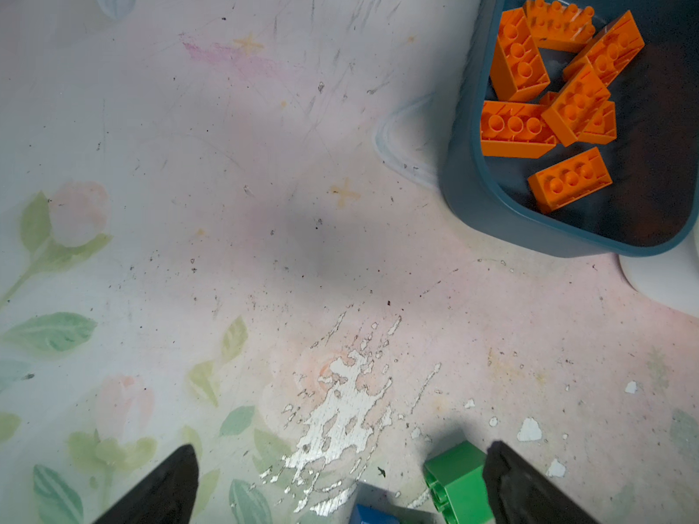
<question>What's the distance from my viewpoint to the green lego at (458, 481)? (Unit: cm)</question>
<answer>~18.7 cm</answer>
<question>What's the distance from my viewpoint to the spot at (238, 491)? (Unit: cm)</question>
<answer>~19.0 cm</answer>
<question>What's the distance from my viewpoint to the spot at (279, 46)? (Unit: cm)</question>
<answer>~24.6 cm</answer>
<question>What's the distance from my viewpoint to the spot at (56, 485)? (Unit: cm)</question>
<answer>~17.4 cm</answer>
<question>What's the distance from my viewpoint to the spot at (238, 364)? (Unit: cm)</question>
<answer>~20.2 cm</answer>
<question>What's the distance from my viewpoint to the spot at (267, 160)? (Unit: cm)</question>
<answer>~22.8 cm</answer>
